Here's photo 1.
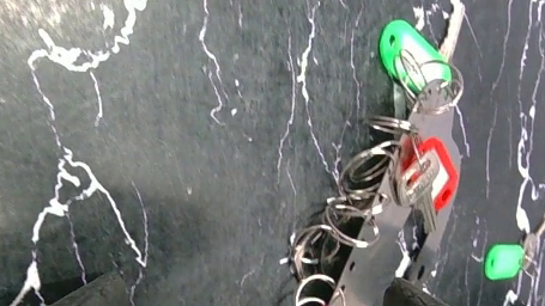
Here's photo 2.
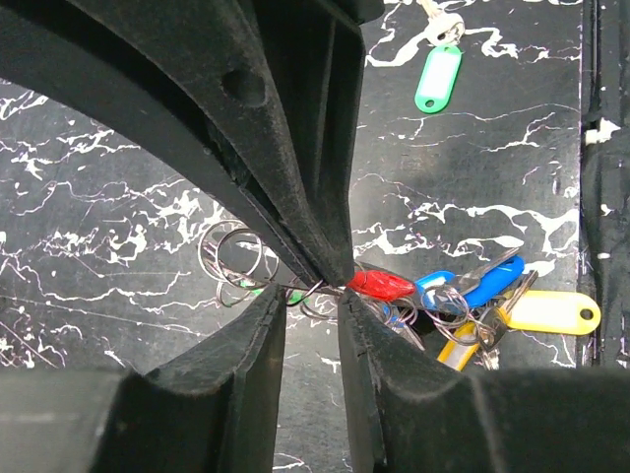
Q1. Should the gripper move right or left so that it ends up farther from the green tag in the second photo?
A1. Left.

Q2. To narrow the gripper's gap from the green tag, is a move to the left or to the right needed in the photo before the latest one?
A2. Right.

